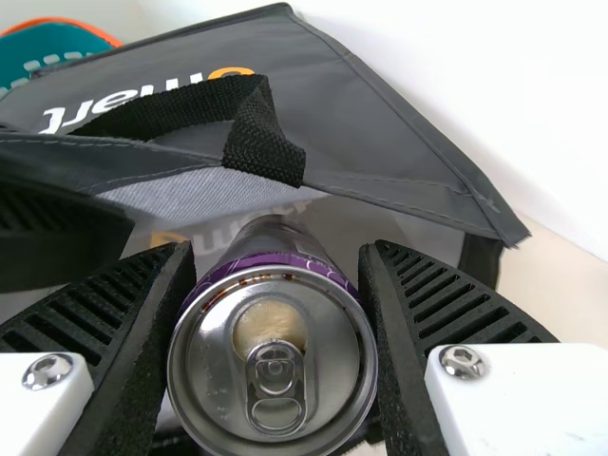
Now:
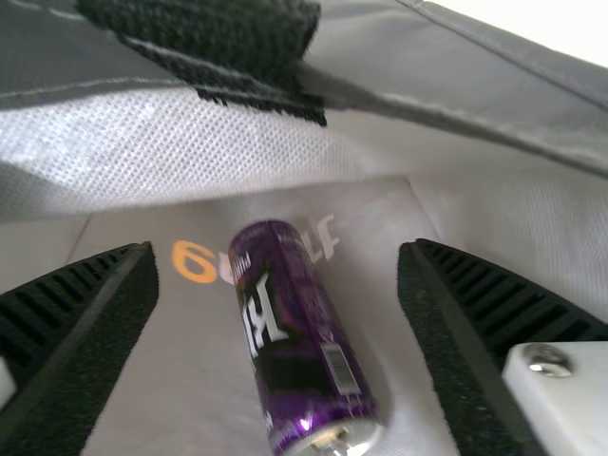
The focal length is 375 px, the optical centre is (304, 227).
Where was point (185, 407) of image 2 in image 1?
hidden
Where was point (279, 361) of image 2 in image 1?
hidden
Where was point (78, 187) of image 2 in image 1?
[170, 217]
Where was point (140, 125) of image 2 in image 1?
[206, 184]
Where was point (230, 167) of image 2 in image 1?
[250, 199]
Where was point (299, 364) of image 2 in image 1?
hidden
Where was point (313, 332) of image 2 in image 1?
hidden
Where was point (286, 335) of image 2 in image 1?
hidden
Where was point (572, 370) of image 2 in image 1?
on the gripper
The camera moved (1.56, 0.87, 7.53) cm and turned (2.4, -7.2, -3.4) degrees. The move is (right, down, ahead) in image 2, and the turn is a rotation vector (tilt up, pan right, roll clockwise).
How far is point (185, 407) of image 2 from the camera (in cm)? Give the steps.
Match in image 1: hidden, so can't triangulate
Estimated depth ≈ 19.8 cm
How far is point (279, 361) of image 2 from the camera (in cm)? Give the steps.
Match in image 1: hidden, so can't triangulate
Estimated depth ≈ 18.8 cm
